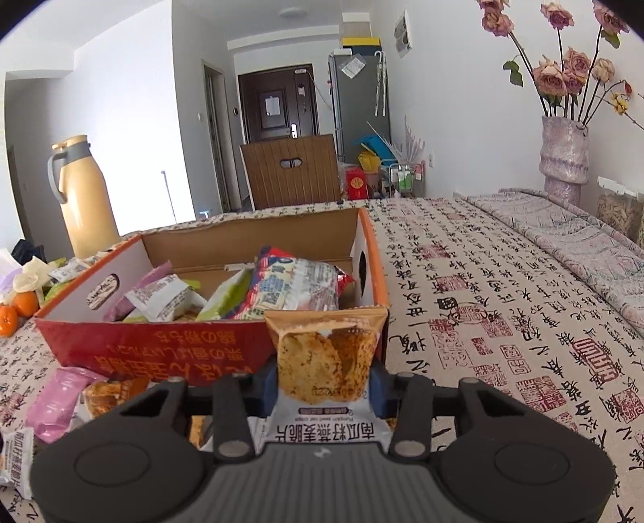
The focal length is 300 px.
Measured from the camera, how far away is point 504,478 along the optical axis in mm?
41

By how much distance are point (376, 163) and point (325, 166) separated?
1542 millimetres

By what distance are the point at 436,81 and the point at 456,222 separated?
142.7 centimetres

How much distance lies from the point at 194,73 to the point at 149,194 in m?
1.44

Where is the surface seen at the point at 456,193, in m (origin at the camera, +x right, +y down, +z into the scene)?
(0.714, -0.526, 1.441)

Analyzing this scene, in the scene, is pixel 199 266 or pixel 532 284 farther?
pixel 199 266

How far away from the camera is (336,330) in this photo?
131 mm

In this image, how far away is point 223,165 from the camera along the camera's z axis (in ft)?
11.56

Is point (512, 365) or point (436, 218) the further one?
point (436, 218)

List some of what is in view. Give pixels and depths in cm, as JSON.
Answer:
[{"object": "red cardboard box", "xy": [161, 354], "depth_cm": 18.6}, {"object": "upright oat crisp packet", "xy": [326, 358], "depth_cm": 12.9}]

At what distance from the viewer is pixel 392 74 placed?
86.22 inches

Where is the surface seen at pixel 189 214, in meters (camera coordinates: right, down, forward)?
(-1.309, -0.750, 2.661)

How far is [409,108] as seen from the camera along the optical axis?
77.28 inches

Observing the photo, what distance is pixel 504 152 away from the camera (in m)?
0.91

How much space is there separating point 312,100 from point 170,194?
110.90 inches

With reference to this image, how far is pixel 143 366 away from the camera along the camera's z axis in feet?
0.65

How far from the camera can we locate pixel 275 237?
378mm

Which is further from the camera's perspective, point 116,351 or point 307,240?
point 307,240
